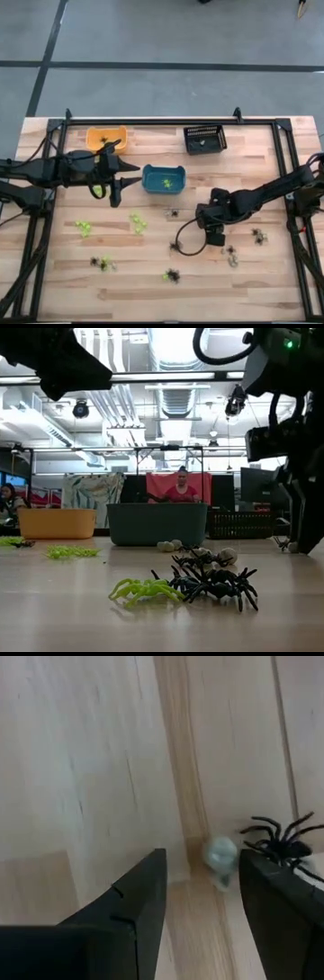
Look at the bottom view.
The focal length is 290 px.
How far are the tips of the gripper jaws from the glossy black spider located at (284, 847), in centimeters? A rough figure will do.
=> 3 centimeters.
